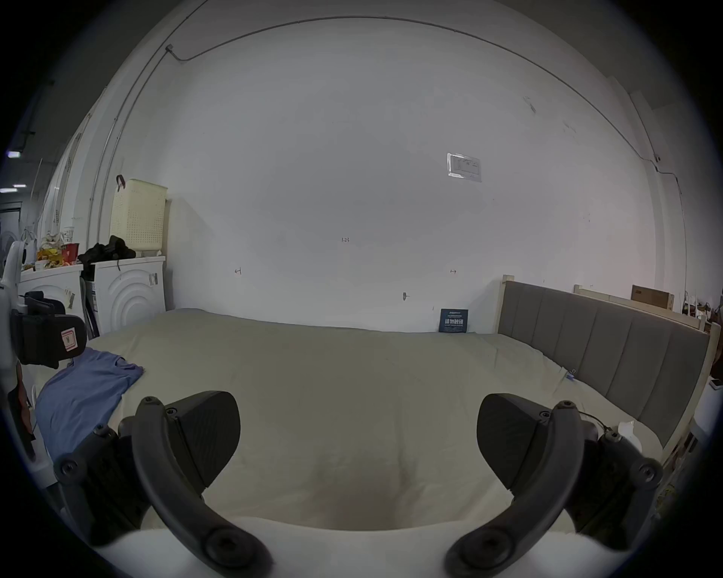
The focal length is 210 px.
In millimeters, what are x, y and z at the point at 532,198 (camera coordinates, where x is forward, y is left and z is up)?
(1052, -1145, 614)

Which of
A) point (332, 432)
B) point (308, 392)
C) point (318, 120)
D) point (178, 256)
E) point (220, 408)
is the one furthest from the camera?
point (178, 256)

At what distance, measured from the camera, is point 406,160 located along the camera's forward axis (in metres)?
1.05

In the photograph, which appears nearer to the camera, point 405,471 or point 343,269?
point 405,471

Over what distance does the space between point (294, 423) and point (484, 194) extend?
1.40 metres

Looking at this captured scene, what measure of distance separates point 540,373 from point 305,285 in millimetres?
1156

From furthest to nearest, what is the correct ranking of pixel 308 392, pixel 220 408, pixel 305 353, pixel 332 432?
pixel 305 353 > pixel 308 392 > pixel 332 432 > pixel 220 408

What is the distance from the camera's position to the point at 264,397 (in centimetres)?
46.5

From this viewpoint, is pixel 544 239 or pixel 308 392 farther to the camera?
pixel 544 239

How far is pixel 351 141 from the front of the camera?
1.04m

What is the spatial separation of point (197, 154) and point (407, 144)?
1.46 metres

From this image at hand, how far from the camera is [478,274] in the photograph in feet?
3.69

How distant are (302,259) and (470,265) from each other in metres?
0.95

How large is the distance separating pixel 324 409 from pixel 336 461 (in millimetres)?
157

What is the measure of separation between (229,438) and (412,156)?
1324 mm

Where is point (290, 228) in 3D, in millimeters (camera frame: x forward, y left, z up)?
(1110, 390, 333)

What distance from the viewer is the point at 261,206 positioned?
3.591 ft

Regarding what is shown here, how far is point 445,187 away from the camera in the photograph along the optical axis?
3.500 feet

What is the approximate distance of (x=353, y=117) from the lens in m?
1.01

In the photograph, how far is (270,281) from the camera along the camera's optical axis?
3.761ft

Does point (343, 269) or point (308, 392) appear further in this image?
point (343, 269)

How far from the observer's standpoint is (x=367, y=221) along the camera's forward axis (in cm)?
110.1

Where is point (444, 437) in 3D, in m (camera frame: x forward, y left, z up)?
(0.367, -0.179, -0.319)
